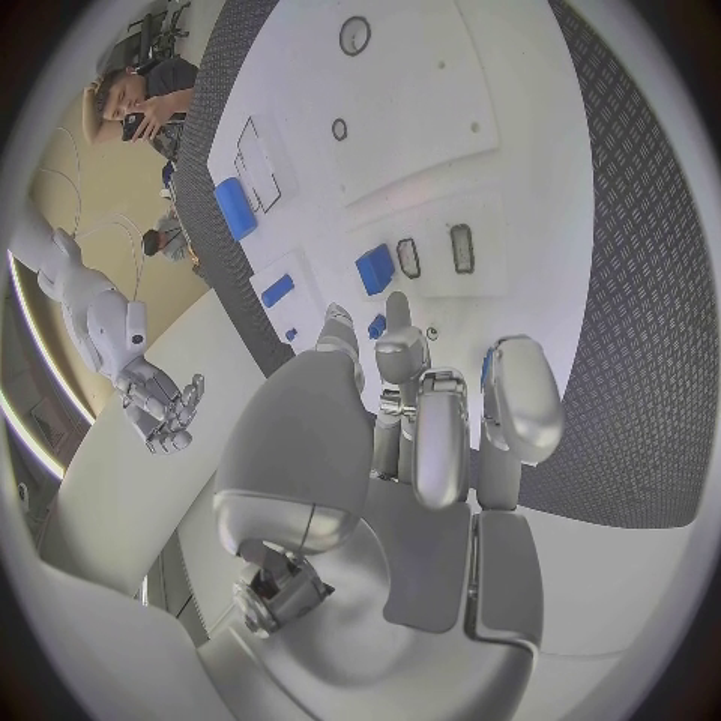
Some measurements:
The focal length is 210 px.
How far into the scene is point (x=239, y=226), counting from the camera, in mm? 204 mm
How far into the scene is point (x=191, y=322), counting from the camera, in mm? 1076 mm
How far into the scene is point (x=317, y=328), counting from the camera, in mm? 253 mm
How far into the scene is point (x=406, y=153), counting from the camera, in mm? 95 mm
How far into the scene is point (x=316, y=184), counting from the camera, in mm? 144 mm
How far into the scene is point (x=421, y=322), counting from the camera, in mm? 161 mm
